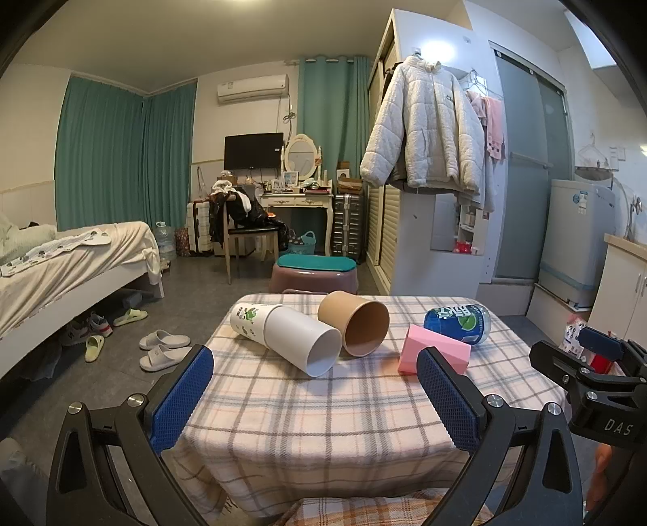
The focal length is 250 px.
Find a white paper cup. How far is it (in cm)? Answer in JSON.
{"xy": [306, 342], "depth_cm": 30.0}
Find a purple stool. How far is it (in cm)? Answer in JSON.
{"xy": [297, 272], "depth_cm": 90.0}
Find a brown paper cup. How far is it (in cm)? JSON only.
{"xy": [362, 331], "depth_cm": 40.2}
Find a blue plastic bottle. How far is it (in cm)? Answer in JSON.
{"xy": [468, 324], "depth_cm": 34.2}
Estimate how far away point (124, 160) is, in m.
2.423
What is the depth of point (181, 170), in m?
2.836
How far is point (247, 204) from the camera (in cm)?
187.1
